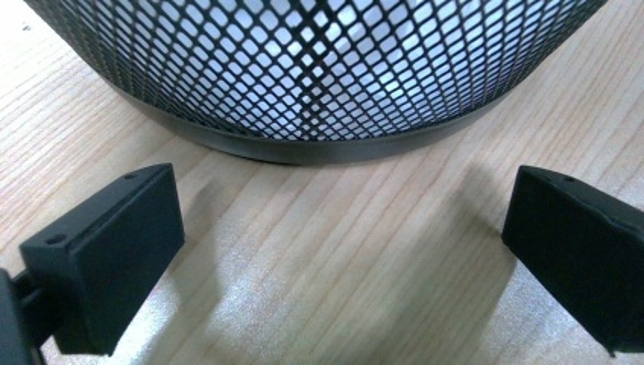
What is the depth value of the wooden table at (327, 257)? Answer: Roughly 10.3 centimetres from the viewpoint.
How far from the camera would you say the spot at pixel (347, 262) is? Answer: That's 10.2 centimetres.
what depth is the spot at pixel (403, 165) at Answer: About 11.4 centimetres.
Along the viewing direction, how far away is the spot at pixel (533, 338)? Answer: 9.5 centimetres.
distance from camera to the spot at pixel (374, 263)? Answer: Close to 10.2 centimetres.
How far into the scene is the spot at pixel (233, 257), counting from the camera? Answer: Approximately 10.2 centimetres.
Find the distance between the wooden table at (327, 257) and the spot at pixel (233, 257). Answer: Around 2.9 centimetres.
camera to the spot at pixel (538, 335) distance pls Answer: I'd estimate 9.5 centimetres.
